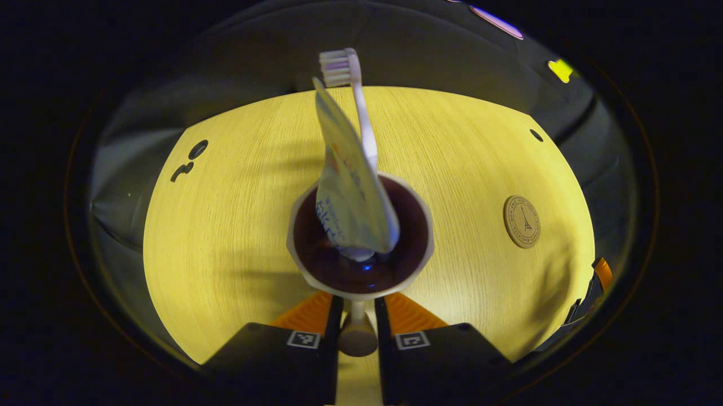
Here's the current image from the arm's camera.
**Question:** How far does pixel (x=254, y=258) lie from the point of view of this shot? A rough figure will do.
**Answer:** 0.16 metres.

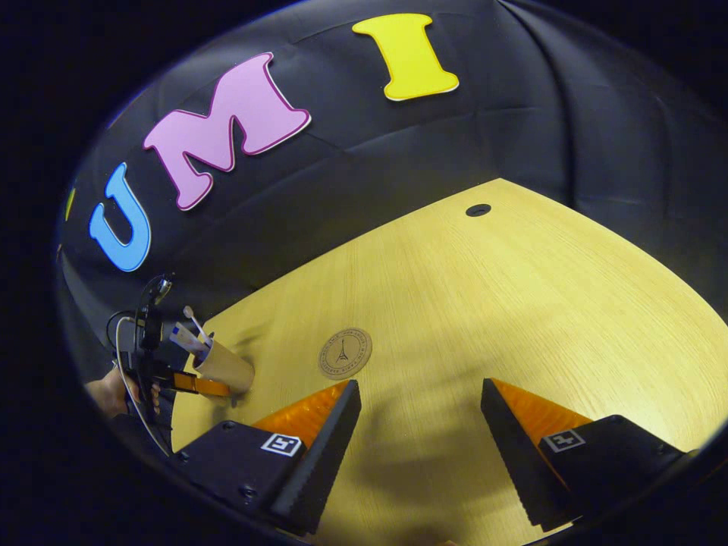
**Question:** How far does the light wooden table seen at (x=528, y=304) lie from the point of view of this shot? A rough figure will do.
**Answer:** 0.22 metres.

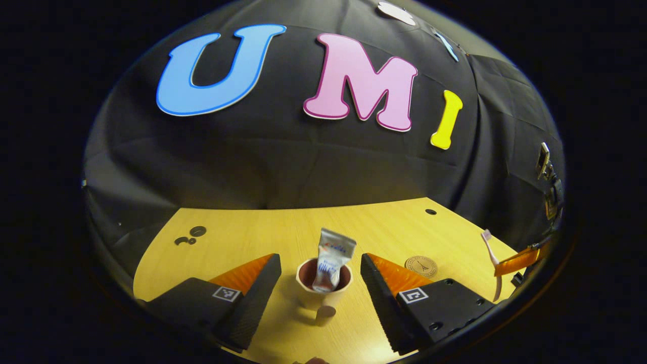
**Question:** How far does the tower emblem seen at (x=421, y=266) lie from the point of view of this shot? A rough figure will do.
**Answer:** 0.28 metres.

